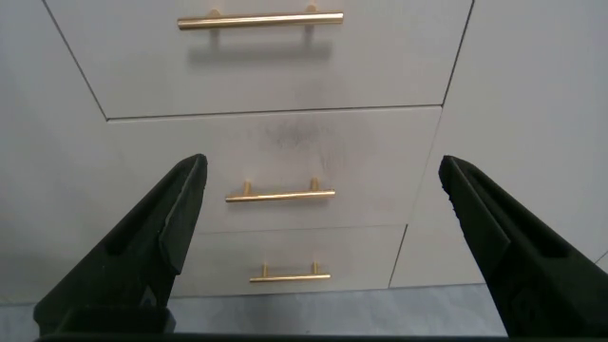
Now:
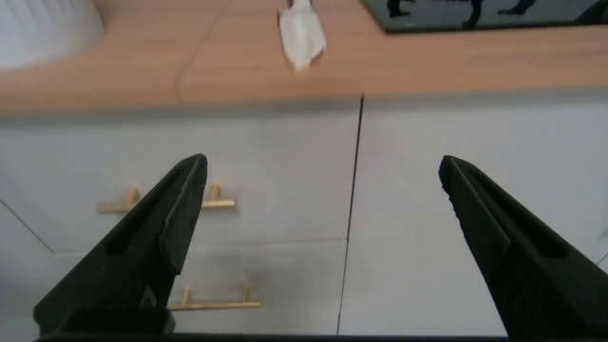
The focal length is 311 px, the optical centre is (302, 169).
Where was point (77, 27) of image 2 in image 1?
out of view
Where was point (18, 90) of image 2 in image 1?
out of view
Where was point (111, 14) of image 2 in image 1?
out of view
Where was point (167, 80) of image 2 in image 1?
out of view
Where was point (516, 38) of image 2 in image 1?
out of view
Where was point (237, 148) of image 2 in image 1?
out of view
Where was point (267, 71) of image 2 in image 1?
out of view
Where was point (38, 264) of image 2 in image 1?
[70, 157]
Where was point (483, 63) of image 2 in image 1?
out of view
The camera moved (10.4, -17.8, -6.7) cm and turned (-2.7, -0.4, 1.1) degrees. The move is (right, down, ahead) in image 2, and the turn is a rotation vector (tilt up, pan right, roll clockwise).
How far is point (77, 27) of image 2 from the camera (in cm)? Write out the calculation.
Match in image 1: out of view, so can't triangulate
Depth by eye ≈ 31.3 cm
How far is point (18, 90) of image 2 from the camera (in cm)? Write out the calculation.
Match in image 1: out of view, so can't triangulate
Depth by eye ≈ 26.3 cm
